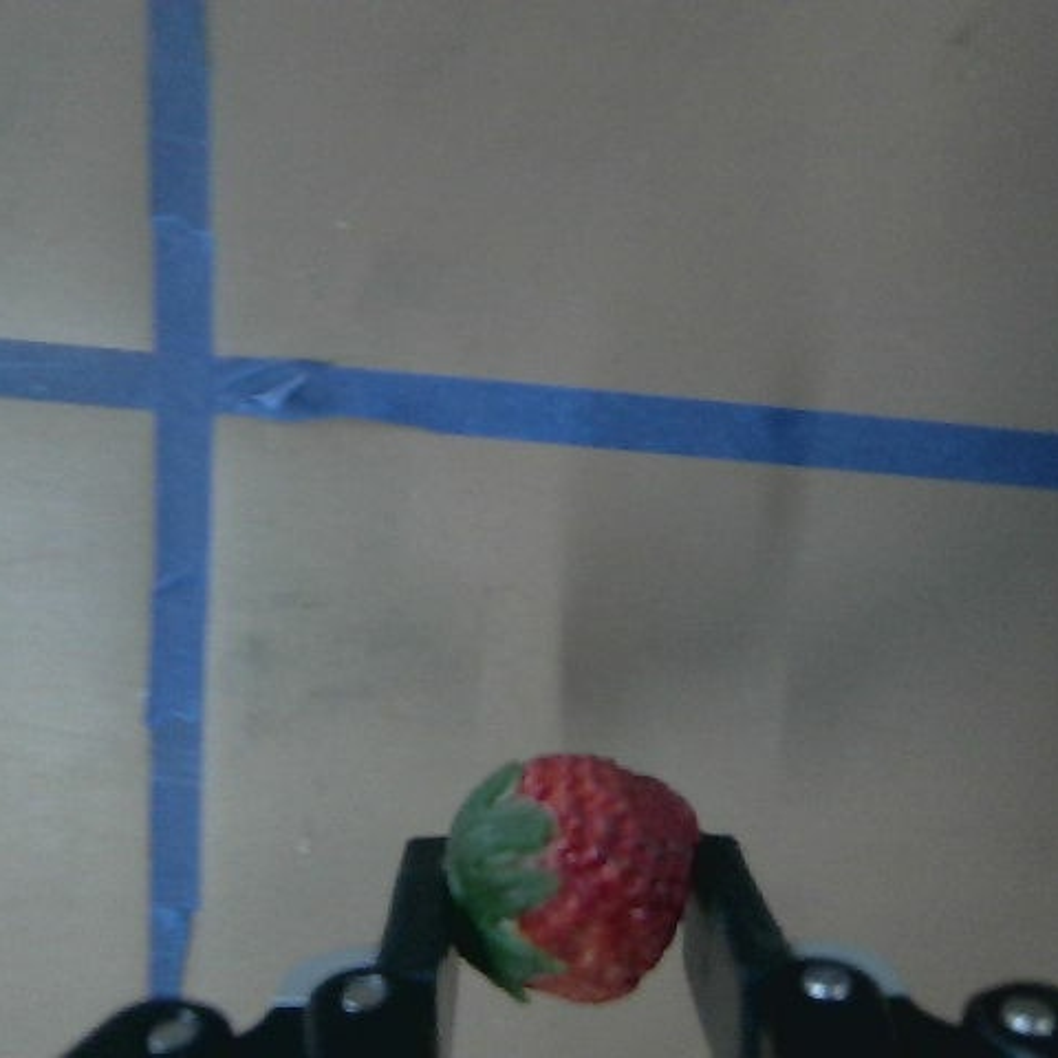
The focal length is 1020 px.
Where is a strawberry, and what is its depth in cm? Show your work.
Location: (567, 860)
Edge pixels: (566, 996), (575, 754)
Span in the image = sqrt((575 - 566)^2 + (996 - 754)^2) = 242 px
Actual span ≈ 3.1 cm
Depth = focal length * actual span / span in the image = 1020 * 3.1 / 242 = 13.1 cm
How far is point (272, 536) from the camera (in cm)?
18.1
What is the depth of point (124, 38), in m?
0.162
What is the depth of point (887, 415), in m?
0.177
